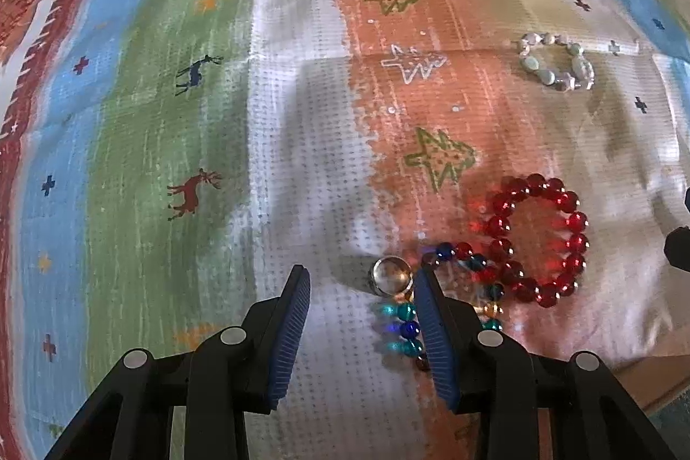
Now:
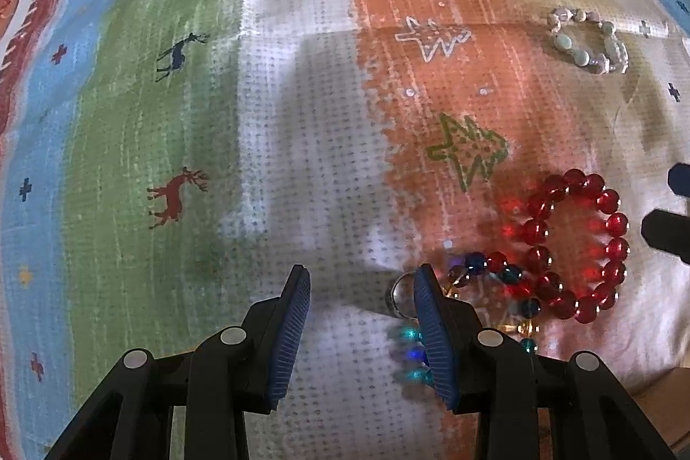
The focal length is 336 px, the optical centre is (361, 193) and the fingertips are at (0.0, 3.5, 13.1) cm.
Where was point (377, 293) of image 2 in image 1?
[361, 273]
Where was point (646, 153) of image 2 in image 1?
[609, 159]
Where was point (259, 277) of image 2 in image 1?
[262, 259]
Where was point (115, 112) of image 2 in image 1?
[138, 119]
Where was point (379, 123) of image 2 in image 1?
[365, 135]
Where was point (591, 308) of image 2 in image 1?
[552, 294]
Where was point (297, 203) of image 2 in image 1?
[296, 199]
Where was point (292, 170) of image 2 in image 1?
[292, 173]
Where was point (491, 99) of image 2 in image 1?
[462, 115]
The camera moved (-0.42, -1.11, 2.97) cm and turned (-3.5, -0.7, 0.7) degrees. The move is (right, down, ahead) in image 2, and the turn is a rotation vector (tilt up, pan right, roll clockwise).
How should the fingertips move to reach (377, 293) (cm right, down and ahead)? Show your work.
Match in image 1: (361, 273)
Lens distortion: small
Without the rotation = (361, 273) rotated by (3.5, 0.7, -0.7) degrees = (366, 252)
Shift in y = 252 - 293 = -41 px
Pixels from centre = 252 - 193 = 59 px
Depth = (focal length × move down - pixels from centre × move ahead) / shift = (336 × (-1.11) - 59 × 2.97) / (-41) = (-372.96 - 175.23) / (-41) = -548.19 / (-41) = 13.4 cm
Right of the camera = (x - centre x) × depth / focal length = (377 - 361) × 13.4 / 336 = 0.6 cm
Down from the camera = (y - centre y) × depth / focal length = (293 - 193) × 13.4 / 336 = 4.0 cm
Offset = (right, down, depth) - fingertips = (0.6, 4.0, 13.4) - (0.0, 3.5, 13.1) = (0.6, 0.5, 0.3) cm
Between the fingers? yes
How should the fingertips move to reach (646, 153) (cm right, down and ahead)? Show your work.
Match in image 1: (609, 159)
Lens distortion: too large to triangulate
Depth ≈ 15.0 cm
Right of the camera ≈ 17.5 cm
Down from the camera ≈ -2.5 cm
Offset = (right, down, depth) - fingertips = (17.5, -2.5, 15.0) - (0.0, 3.5, 13.1) = (17.5, -6.0, 1.9) cm
Between the fingers? no
